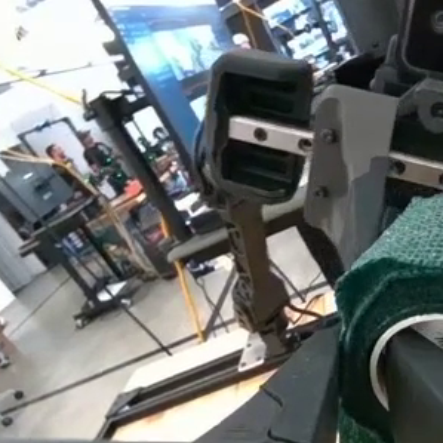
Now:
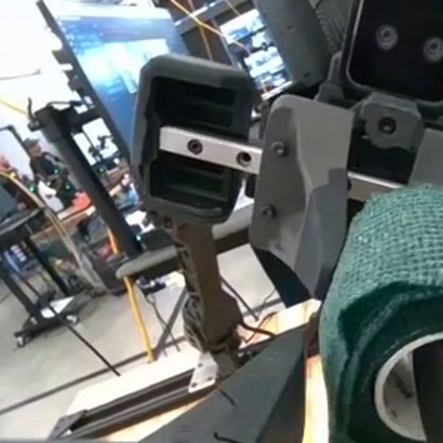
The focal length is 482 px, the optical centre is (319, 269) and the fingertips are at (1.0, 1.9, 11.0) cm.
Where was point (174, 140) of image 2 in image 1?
[241, 129]
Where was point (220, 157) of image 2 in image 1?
[282, 144]
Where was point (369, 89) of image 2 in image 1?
[424, 72]
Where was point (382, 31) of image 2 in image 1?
[437, 15]
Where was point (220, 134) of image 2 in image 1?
[282, 121]
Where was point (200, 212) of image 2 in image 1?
[266, 193]
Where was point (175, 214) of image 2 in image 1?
[245, 194]
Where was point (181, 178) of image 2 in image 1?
[250, 162]
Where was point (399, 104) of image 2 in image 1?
out of view
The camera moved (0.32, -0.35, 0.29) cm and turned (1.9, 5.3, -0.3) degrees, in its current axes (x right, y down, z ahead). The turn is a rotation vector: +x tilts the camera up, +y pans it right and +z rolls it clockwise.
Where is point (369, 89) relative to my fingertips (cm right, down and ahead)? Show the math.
Match in image 1: (424, 72)
Lens distortion: small
Without the rotation = (424, 72) rotated by (-1.9, -5.3, 0.3) degrees = (378, 94)
Disparity in x = 378 - 369 = 9 px, too small to triangulate
Depth: about 19.7 cm
Right of the camera = (x - centre x) * depth / focal length = (369 - 319) * 19.7 / 482 = 2.0 cm
Down from the camera = (y - centre y) * depth / focal length = (89 - 269) * 19.7 / 482 = -7.4 cm
Offset = (right, down, depth) - fingertips = (2.0, -7.4, 19.7) - (1.0, 1.9, 11.0) = (1.0, -9.3, 8.7) cm
If I closed now, would that point be between the fingertips? no
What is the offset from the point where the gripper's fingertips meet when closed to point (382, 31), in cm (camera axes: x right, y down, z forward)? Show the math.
Match in image 1: (437, 15)
Lens distortion: small
Without the rotation = (437, 15) rotated by (-1.9, -5.3, 0.3) degrees = (390, 40)
Disparity in y = 40 - 31 = 9 px, too small to triangulate
Depth: about 18.4 cm
Right of the camera = (x - centre x) * depth / focal length = (382 - 319) * 18.4 / 482 = 2.4 cm
Down from the camera = (y - centre y) * depth / focal length = (31 - 269) * 18.4 / 482 = -9.1 cm
Offset = (right, down, depth) - fingertips = (2.4, -9.1, 18.4) - (1.0, 1.9, 11.0) = (1.4, -11.0, 7.4) cm
If I closed now, would that point be between the fingertips? no
